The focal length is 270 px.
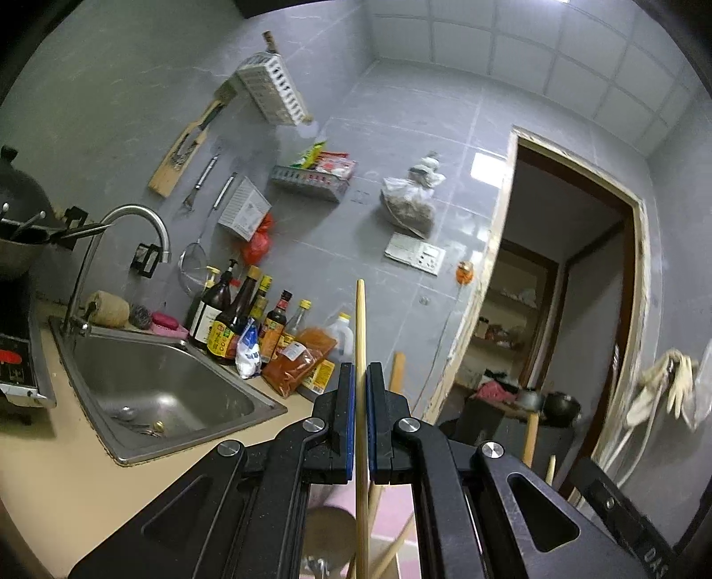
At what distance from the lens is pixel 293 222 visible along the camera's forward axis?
906 millimetres

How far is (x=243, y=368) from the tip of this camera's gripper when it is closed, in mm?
580

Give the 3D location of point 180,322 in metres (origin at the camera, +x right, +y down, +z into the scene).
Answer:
(-0.525, 0.065, 0.690)

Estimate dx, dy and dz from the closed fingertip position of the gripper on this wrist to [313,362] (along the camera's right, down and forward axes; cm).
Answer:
(-11.0, 12.0, 53.7)

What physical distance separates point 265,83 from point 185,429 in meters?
0.874

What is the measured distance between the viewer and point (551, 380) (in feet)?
4.724

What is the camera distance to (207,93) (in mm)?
457

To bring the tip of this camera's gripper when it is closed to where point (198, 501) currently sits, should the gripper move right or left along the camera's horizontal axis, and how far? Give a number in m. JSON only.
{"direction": "left", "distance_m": 0.042}

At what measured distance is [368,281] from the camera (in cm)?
81.6

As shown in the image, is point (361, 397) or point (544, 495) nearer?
point (544, 495)

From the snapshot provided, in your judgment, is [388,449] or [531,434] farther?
[531,434]

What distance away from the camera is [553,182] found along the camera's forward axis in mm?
1281

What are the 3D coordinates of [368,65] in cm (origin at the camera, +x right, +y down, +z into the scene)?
(5.6, -121.0, 102.0)

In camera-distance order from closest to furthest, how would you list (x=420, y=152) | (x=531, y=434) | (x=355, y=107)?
(x=531, y=434), (x=420, y=152), (x=355, y=107)

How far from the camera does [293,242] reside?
889mm

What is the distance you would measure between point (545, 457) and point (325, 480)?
1.407 m

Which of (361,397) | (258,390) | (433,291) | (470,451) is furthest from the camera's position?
(433,291)

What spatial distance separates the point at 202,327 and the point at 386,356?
1.696 ft

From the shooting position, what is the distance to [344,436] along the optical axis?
80 millimetres

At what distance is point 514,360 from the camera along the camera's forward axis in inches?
73.84

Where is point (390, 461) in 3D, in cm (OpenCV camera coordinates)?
(1.0, 4.8, 7.1)

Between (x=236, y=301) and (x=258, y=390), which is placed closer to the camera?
(x=258, y=390)

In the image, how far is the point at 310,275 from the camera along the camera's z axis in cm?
85.3

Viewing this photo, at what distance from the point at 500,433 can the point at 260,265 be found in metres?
1.172

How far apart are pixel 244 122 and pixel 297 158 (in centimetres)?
31.8

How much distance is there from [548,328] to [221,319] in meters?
2.105

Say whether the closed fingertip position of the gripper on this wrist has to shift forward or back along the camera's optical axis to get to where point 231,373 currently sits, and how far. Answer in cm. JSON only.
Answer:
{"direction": "forward", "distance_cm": 46.1}
